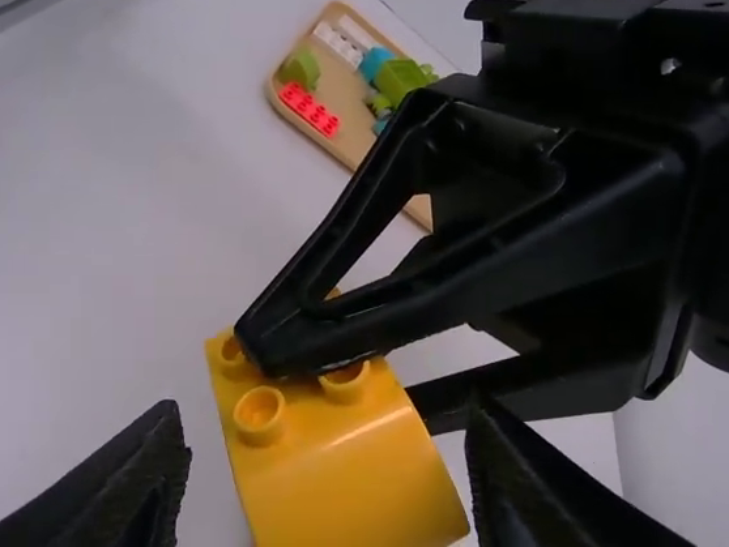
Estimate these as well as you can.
From the fingertips, the distance to the yellow block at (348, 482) comes to 1.6 centimetres.
